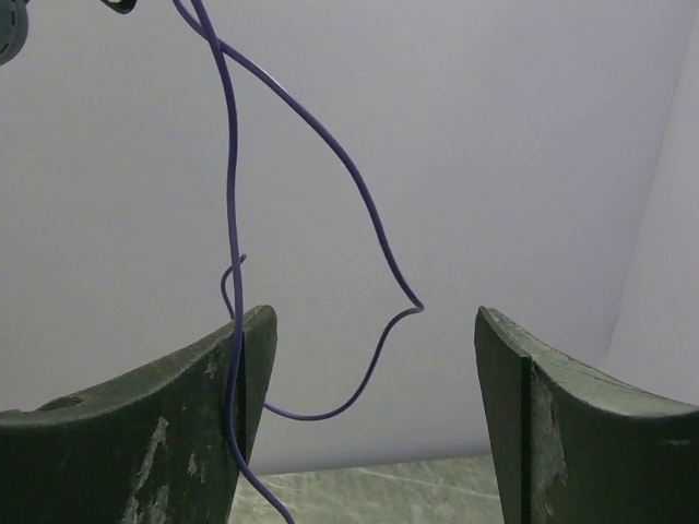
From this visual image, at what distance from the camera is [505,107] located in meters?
0.542

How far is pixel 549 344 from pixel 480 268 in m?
0.177

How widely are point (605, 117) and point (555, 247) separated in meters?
0.175

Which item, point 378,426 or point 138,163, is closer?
point 138,163

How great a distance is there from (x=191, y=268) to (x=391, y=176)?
25.1 cm

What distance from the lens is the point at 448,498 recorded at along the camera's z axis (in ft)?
2.006

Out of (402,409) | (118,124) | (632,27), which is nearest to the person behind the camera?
(118,124)

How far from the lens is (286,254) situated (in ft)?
1.857

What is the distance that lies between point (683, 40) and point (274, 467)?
0.763 metres

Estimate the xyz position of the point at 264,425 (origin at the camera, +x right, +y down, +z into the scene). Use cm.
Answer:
(-11.1, 21.7, 64.2)

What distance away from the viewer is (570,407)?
68 millimetres

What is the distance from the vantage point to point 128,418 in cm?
7.1

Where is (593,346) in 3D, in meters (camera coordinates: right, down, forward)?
(0.370, 0.129, 0.687)

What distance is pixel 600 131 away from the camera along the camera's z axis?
570mm

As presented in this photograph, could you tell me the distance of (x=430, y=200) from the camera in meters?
0.569

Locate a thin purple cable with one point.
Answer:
[234,218]

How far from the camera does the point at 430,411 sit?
678mm

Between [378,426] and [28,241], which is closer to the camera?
[28,241]
